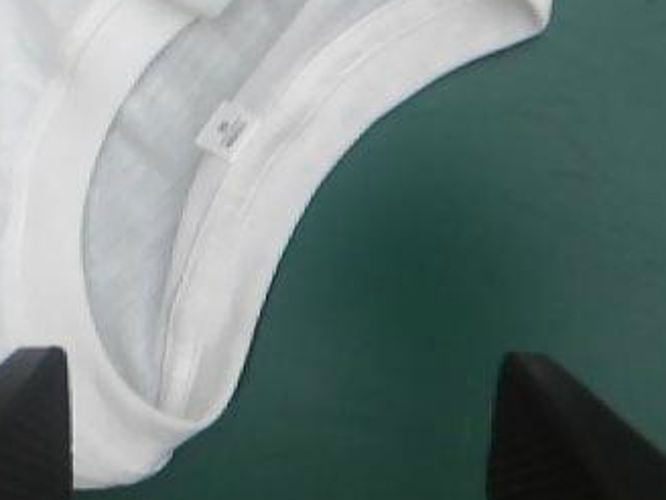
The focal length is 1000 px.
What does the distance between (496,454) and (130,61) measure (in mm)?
199

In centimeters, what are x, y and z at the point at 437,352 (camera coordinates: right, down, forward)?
(3.0, 2.9, 29.5)

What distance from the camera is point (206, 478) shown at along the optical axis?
0.304 m

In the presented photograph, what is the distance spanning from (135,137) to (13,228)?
1.85 inches

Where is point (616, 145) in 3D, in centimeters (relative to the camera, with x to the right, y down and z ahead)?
(8.0, -3.0, 28.7)

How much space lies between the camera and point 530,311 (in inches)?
11.50

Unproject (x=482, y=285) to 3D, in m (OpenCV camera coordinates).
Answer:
(0.043, 0.010, 0.293)

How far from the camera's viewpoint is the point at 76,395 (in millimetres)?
301

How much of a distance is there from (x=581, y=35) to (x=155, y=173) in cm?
12.9

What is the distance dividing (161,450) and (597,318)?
0.131 m

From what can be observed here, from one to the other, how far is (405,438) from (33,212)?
128 mm

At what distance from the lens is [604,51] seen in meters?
0.286

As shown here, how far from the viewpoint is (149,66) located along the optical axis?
289mm

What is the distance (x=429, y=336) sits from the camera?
0.295 meters

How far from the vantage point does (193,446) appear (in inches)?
11.98

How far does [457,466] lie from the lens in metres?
0.297

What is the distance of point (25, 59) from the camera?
11.09 inches

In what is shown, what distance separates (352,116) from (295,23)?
0.032 m
